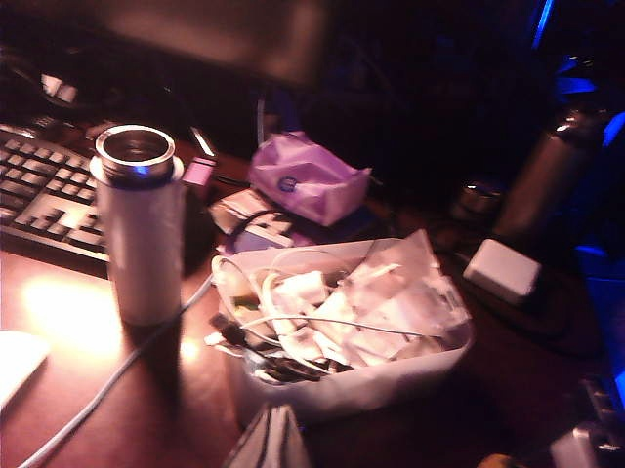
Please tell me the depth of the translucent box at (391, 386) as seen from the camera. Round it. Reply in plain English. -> In this image, the depth of the translucent box at (391, 386) is roughly 16 inches.
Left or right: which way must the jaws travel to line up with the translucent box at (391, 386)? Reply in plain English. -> Compared with the jaws, the translucent box at (391, 386) is off to the right.
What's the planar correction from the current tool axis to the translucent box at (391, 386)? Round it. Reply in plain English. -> To center the translucent box at (391, 386) on the tool axis, the gripper moves 3 inches to the right and 10 inches down.
